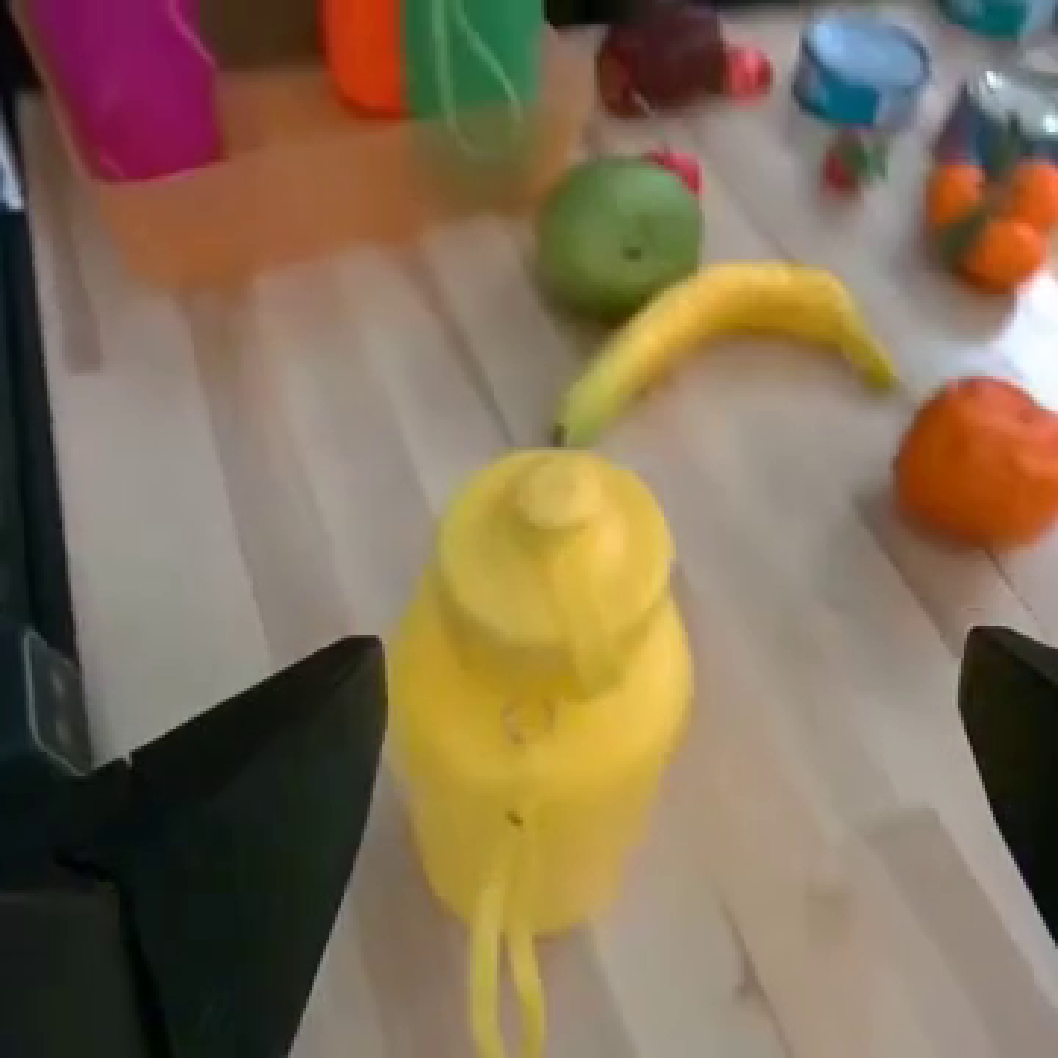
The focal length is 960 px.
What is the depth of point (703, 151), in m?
0.58
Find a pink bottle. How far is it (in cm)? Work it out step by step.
Pixel: (124, 54)
Edges: (53, 93), (211, 77)
Span in pixels = √((211 − 53)² + (93 − 77)²) = 159 px
Physical span ≈ 7.3 cm
Depth = focal length × physical span / span in pixels = 960 × 7.3 / 159 = 44.1 cm
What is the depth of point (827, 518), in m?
0.42
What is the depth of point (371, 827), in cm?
32.6
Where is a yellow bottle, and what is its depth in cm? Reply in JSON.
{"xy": [536, 645], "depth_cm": 18.0}
